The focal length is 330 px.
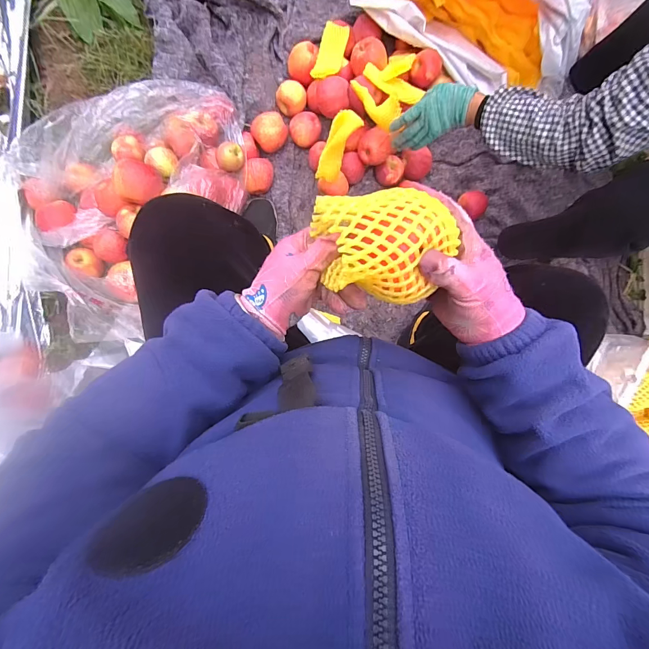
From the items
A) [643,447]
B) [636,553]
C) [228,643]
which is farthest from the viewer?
[643,447]

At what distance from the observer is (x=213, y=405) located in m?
0.282

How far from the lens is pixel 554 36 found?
70.7 centimetres

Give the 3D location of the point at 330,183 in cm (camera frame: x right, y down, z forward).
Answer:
(1.4, -33.0, 78.0)

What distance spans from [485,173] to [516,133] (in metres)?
0.330

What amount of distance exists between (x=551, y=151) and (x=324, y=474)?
64.3 centimetres

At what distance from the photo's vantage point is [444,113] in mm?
630

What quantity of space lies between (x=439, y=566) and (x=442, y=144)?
974mm

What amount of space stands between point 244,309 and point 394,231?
144 mm

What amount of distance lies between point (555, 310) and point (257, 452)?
44.8cm

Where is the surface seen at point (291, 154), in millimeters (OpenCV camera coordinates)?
(-85, -441, 867)

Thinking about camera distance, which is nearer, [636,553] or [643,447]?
[636,553]

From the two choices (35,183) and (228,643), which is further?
(35,183)

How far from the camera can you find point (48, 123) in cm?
68.7

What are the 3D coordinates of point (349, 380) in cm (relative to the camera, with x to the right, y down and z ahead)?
(2.2, 5.0, 29.8)

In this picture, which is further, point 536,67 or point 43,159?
point 536,67

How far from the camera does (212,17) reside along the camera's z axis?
31.82 inches

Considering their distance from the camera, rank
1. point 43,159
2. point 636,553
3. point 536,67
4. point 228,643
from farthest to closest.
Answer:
point 536,67, point 43,159, point 636,553, point 228,643

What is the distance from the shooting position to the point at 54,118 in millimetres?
698

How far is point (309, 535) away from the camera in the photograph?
149mm

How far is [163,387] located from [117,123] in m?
0.714

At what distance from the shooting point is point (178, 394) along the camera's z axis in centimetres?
27.5

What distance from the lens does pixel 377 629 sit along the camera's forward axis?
12.8cm
